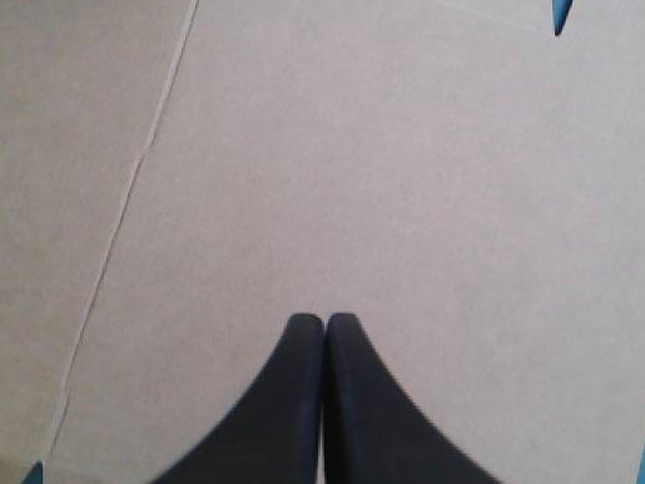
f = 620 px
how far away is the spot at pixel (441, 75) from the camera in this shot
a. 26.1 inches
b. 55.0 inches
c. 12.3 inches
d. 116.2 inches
c

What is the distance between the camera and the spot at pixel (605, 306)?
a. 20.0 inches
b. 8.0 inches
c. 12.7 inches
c

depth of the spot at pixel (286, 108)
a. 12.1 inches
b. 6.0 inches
a

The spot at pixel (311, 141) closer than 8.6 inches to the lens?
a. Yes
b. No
b

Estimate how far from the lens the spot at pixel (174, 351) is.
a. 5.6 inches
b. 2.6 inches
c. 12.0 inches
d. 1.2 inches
c

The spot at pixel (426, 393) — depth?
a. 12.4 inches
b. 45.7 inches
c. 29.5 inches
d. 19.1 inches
a

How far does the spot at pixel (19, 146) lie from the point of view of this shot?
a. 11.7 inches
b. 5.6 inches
a

